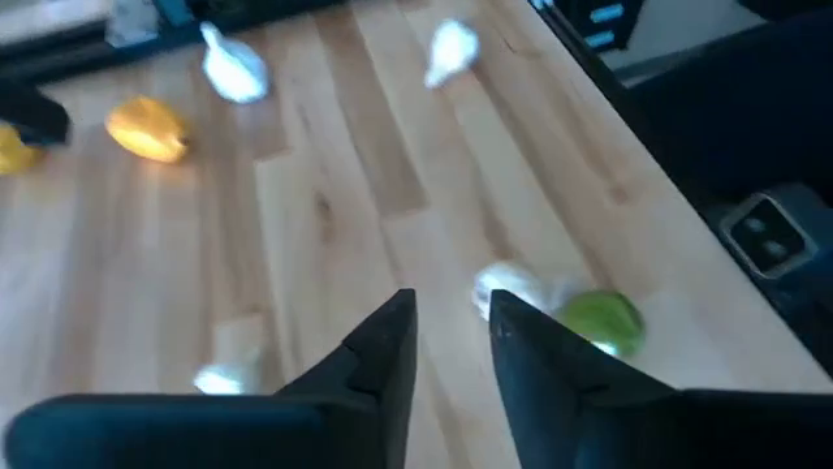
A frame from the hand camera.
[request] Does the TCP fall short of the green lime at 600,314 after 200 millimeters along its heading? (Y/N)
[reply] N
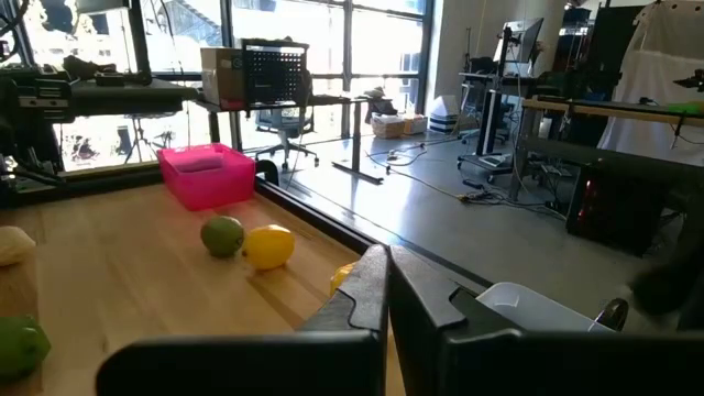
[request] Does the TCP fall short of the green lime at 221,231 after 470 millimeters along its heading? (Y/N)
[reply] N
